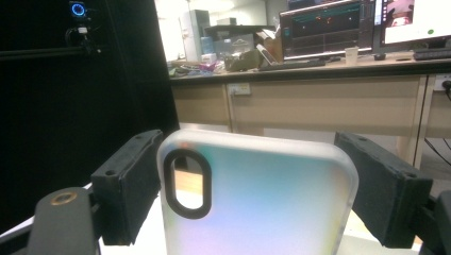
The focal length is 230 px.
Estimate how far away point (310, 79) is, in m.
1.362
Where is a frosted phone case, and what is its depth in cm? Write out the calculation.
Pixel: (281, 183)
Opposite edges: (161, 192), (355, 192)
Apparent size = 355 - 161 = 194 px
Real size ~ 7.0 cm
Distance from the camera = focal length * real size / apparent size = 230 * 7.0 / 194 = 8.3 cm
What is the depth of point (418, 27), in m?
1.433
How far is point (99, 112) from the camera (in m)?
1.366
